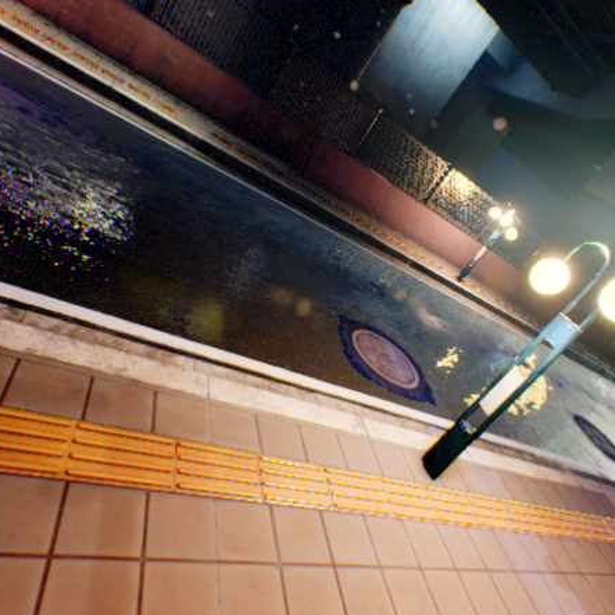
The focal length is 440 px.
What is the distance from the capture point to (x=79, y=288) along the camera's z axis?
11.5 ft

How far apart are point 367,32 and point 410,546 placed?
1163 centimetres

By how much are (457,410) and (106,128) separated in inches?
241

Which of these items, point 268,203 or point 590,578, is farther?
point 268,203

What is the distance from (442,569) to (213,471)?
1.65 meters

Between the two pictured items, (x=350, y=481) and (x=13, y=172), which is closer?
(x=350, y=481)

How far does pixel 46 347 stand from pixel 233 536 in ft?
4.72

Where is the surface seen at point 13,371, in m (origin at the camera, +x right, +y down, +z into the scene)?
(-1.44, 0.31, 2.40)

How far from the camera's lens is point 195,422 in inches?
108

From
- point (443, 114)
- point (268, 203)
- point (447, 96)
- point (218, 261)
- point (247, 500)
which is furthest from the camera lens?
point (443, 114)

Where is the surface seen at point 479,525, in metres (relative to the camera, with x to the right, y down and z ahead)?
(1.39, 1.75, 3.45)

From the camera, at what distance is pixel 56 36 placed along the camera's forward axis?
8.02m

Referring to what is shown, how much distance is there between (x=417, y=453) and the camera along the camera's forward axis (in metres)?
3.80

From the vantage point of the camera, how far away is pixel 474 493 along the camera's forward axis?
12.4 ft

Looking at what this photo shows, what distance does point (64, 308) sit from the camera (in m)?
3.26

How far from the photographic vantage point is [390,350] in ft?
19.3

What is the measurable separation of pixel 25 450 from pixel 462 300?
10.6 meters

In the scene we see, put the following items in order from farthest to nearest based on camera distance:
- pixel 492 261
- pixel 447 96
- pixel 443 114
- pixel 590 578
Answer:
1. pixel 443 114
2. pixel 447 96
3. pixel 492 261
4. pixel 590 578

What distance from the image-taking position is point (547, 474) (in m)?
4.98

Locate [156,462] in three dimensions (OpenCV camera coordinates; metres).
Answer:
(-0.76, 0.79, 2.40)

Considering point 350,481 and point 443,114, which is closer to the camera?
point 350,481

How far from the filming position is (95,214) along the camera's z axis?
14.7 ft

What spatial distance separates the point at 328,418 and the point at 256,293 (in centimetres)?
197
